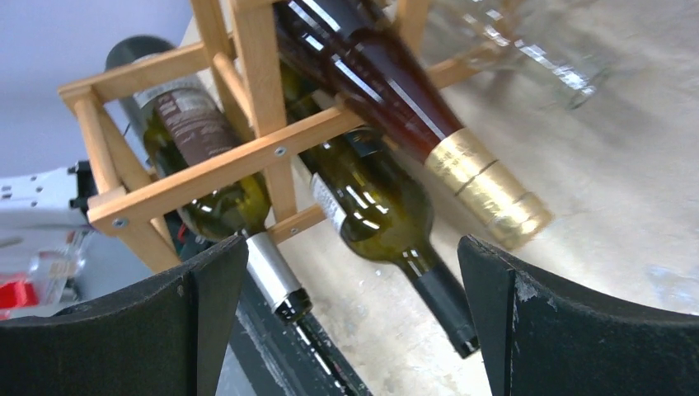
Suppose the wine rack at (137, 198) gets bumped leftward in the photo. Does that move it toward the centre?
no
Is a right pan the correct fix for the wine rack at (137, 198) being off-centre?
no
